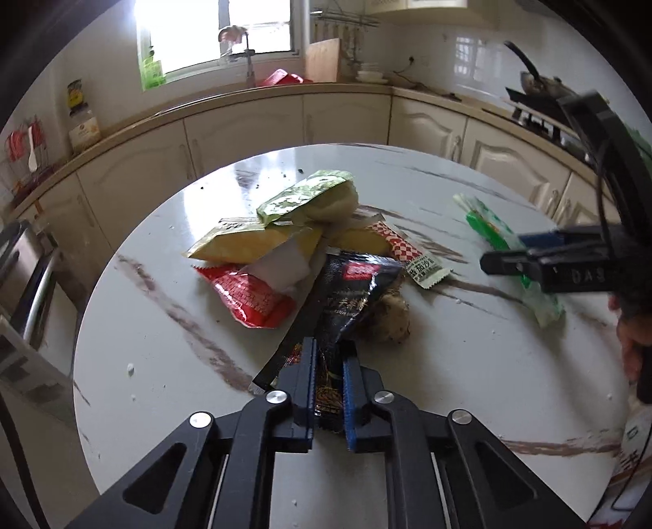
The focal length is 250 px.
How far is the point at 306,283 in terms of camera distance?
0.191 meters

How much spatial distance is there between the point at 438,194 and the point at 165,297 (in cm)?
32.3

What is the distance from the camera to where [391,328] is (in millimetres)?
148

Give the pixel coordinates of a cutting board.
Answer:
[322, 59]

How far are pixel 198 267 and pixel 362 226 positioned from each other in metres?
0.144

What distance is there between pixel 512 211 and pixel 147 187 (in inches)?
38.57

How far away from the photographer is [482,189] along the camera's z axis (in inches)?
12.67

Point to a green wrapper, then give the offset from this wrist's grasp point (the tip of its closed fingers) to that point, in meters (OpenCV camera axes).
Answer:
[302, 195], offset (-0.022, -0.110, 0.078)

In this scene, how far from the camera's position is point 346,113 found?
0.867 metres

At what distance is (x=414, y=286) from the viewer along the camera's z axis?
0.625ft

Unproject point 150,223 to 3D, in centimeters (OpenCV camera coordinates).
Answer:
(-22.5, -7.8, 26.2)

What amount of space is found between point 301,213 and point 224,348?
12.3 cm

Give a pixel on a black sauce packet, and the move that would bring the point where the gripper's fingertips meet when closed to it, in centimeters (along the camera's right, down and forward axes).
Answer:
[351, 293], offset (1.2, -3.1, -0.2)

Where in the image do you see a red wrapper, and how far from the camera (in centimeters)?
(249, 295), 16.5 centimeters

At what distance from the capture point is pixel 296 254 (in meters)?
0.186

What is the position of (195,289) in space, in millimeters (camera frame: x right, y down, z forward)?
(-106, 3, 188)

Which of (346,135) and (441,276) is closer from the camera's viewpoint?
(441,276)

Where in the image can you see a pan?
(538, 86)

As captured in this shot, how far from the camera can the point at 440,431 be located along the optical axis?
6.6 centimetres

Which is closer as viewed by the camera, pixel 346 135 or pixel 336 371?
pixel 336 371

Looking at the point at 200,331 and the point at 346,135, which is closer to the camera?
the point at 200,331

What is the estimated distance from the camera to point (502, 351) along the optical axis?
0.149 m

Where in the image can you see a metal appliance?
(25, 277)
